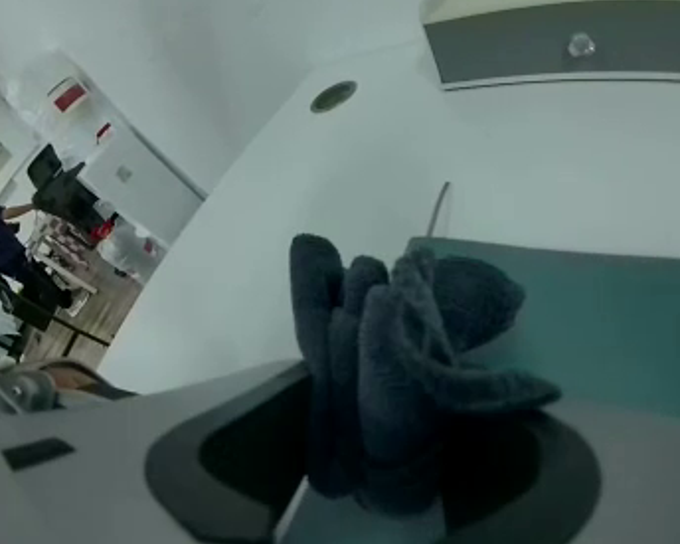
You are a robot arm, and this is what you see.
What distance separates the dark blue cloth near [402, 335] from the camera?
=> 88 mm
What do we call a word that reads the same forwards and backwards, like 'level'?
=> A word that reads the same in both directions is called a palindrome.
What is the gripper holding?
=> A dark blue, bunched-up fabric item
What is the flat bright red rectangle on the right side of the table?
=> It's teal, not red.
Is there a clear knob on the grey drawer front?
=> Yes, there is one.
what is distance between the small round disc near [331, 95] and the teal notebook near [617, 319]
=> 361 mm
